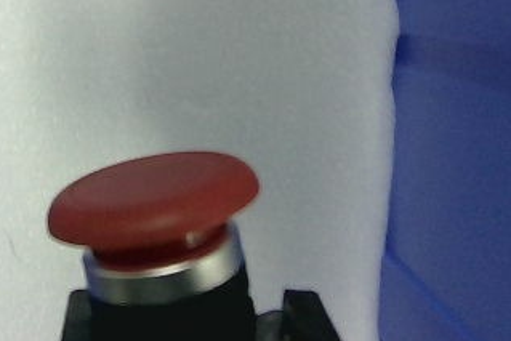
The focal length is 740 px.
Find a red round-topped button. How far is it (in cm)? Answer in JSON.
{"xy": [159, 207], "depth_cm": 14.6}
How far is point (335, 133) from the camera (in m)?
0.27
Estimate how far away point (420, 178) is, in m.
0.25
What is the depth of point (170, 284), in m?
0.14
